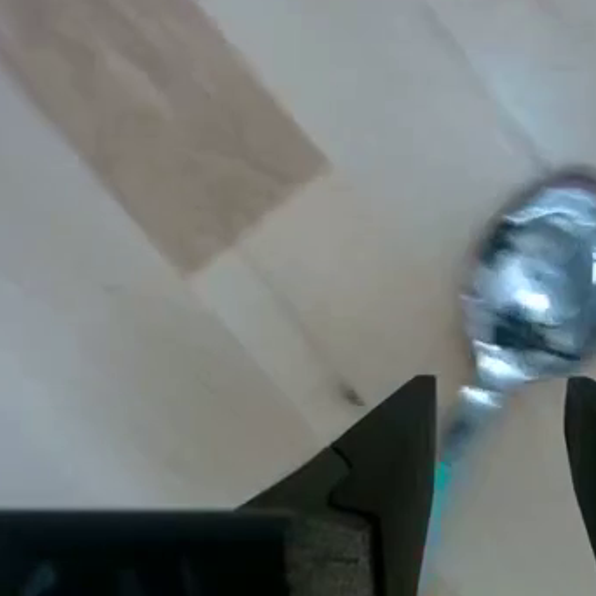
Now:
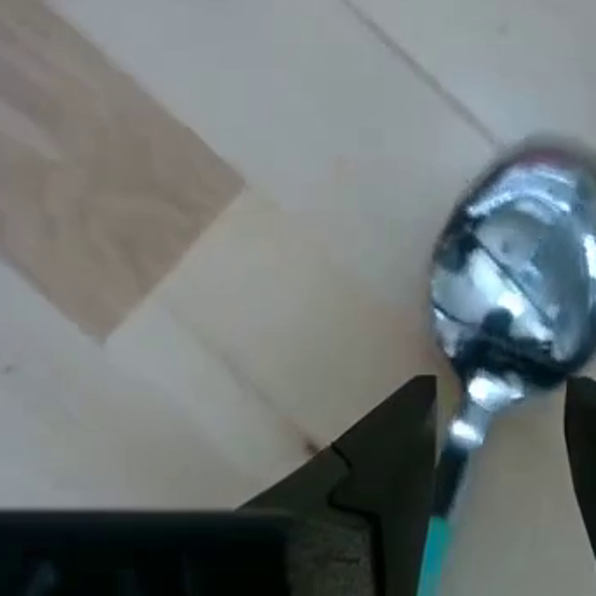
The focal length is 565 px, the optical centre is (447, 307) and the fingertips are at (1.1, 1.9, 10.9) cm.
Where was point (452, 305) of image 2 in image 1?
[482, 294]
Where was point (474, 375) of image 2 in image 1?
[491, 354]
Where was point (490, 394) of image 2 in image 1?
[503, 372]
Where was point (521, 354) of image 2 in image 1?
[537, 344]
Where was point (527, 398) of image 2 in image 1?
[534, 381]
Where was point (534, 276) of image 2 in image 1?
[555, 278]
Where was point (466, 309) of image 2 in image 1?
[492, 300]
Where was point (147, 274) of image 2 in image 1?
[231, 225]
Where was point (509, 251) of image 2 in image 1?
[538, 256]
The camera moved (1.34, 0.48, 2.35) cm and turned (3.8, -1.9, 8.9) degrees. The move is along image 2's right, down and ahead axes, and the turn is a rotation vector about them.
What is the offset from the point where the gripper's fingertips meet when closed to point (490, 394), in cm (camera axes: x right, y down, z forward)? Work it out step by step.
Same point in image 1: (503, 372)
Lens distortion: small
Corrected for the turn = (503, 372) rotated by (-3.8, 1.9, -8.9) degrees = (535, 399)
Disparity in x = 535 - 490 = 45 px
Pixels from centre = 535 - 447 = 88 px
Depth = (focal length × move right - pixels from centre × move ahead) / disparity = (565 × 1.34 - 88 × 2.35) / 45 = (757.1 - 206.8) / 45 = 550.3 / 45 = 12.2 cm
Right of the camera = (x - centre x) × depth / focal length = (490 - 447) × 12.2 / 565 = 0.9 cm
Down from the camera = (y - centre y) × depth / focal length = (394 - 307) × 12.2 / 565 = 1.9 cm
Offset = (right, down, depth) - fingertips = (0.9, 1.9, 12.2) - (1.1, 1.9, 10.9) = (-0.2, 0.0, 1.3) cm
Between the fingers? maybe
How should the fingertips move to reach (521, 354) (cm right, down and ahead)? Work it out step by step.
Same point in image 1: (537, 344)
Lens distortion: small
Corrected for the turn = (537, 344) rotated by (-3.8, 1.9, -8.9) degrees = (564, 366)
Disparity in x = 564 - 521 = 43 px
Pixels from centre = 564 - 447 = 117 px
Depth = (focal length × move right - pixels from centre × move ahead) / disparity = (565 × 1.34 - 117 × 2.35) / 43 = (757.1 - 274.95) / 43 = 482.15 / 43 = 11.2 cm
Right of the camera = (x - centre x) × depth / focal length = (521 - 447) × 11.2 / 565 = 1.5 cm
Down from the camera = (y - centre y) × depth / focal length = (354 - 307) × 11.2 / 565 = 0.9 cm
Offset = (right, down, depth) - fingertips = (1.5, 0.9, 11.2) - (1.1, 1.9, 10.9) = (0.4, -1.0, 0.3) cm
Between the fingers? maybe
